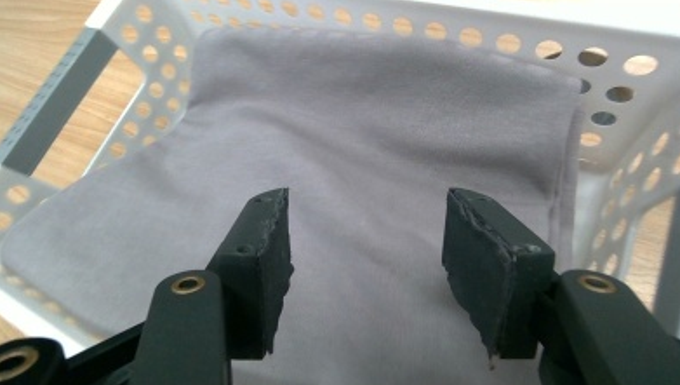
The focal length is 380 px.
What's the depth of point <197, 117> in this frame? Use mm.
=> 204
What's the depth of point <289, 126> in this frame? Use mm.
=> 186
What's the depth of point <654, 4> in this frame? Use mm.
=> 197
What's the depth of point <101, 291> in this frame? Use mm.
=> 143
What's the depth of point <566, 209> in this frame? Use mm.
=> 146
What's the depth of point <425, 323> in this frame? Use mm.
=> 125
